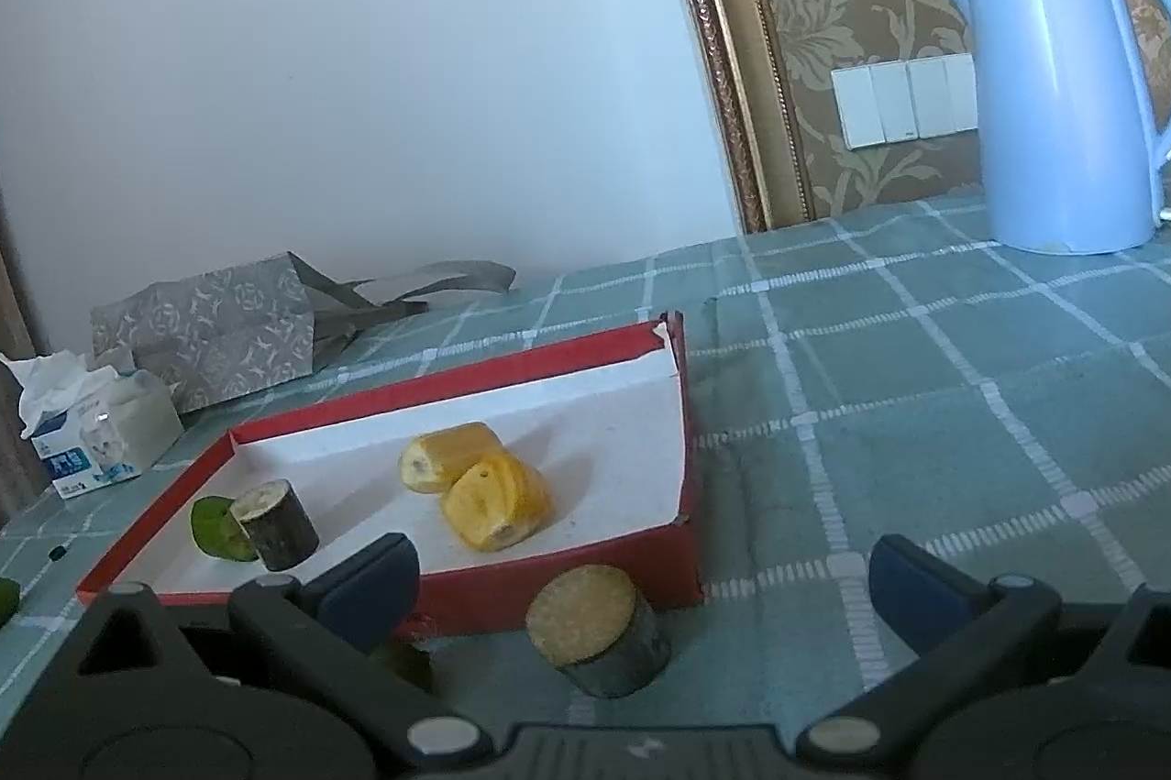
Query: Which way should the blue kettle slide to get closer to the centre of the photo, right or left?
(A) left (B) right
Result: A
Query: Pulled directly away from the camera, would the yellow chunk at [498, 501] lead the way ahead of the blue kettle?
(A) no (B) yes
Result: A
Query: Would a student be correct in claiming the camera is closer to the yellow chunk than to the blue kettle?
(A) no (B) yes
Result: B
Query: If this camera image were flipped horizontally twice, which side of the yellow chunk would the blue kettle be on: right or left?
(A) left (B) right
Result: B
